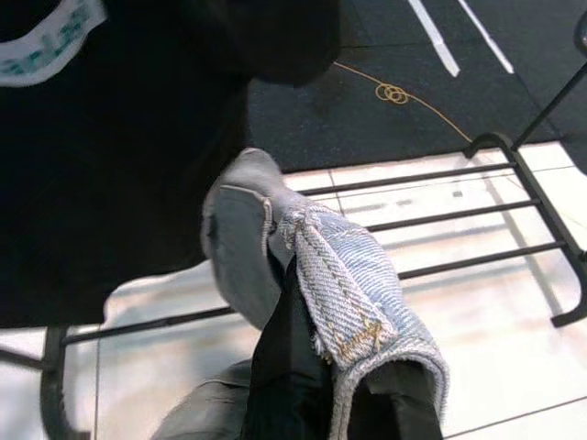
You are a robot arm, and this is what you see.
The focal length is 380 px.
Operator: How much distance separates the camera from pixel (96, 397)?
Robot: 26.6in
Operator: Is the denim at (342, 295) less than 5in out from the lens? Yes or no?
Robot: Yes
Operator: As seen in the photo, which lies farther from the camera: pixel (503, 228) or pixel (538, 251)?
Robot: Pixel (503, 228)
